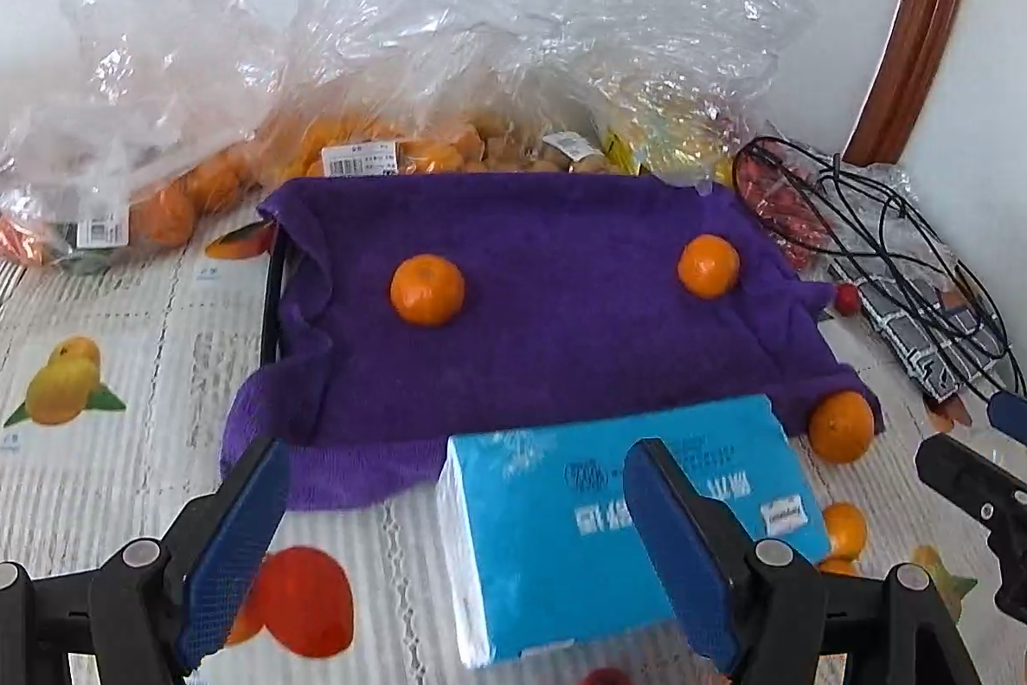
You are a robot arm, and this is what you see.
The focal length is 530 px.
Question: Pick the nearer of the blue tissue pack at (550, 565) and the purple towel at (579, 319). Tell me briefly.
Answer: the blue tissue pack

Question: I need the width of the orange at (425, 287). No need to be exact. Tell me briefly.
Answer: About 4 cm across.

Question: What's the distance to the orange at (425, 287) from the camera position? No need to be exact. Tell me briefly.
Answer: Around 29 cm.

